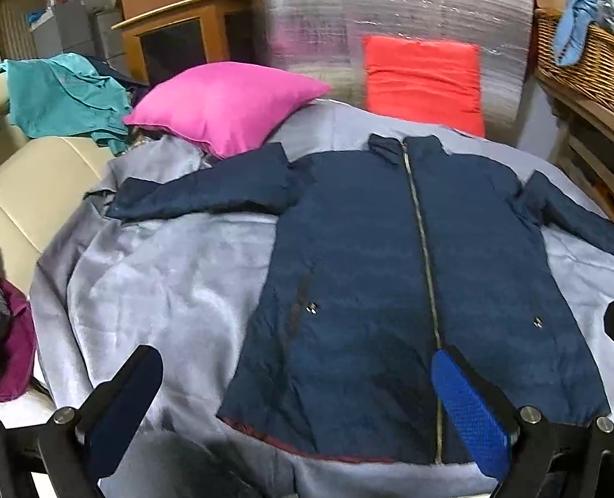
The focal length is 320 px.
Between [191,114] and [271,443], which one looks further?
[191,114]

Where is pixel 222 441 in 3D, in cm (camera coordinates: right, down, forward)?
(-9.6, 22.1, 30.3)

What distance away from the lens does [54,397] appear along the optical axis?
1.022 feet

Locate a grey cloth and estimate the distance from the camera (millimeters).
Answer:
[163, 285], 447 millimeters

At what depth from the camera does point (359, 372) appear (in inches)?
12.55

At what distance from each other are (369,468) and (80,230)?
0.67 m

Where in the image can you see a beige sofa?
(24,183)

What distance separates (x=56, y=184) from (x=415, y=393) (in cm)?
78.3

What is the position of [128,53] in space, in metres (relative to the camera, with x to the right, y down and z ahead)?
(-0.663, -0.746, 0.879)

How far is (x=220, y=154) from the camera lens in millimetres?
629

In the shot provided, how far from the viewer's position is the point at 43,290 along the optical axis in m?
0.38

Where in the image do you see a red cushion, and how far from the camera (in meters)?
(424, 78), 0.869 meters

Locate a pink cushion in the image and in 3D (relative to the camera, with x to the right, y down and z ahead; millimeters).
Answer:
[224,104], at (-175, -315, 614)

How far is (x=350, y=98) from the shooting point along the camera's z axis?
1115 mm

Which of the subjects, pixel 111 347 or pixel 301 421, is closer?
pixel 301 421

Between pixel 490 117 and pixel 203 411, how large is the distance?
126.8cm

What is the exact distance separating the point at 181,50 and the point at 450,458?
1.26 metres

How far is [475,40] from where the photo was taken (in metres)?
0.81

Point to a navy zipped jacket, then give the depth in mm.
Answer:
(378, 296), 393 mm

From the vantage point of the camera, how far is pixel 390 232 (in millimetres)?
488

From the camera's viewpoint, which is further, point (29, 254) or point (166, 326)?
point (29, 254)

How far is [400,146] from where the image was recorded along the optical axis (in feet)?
2.06
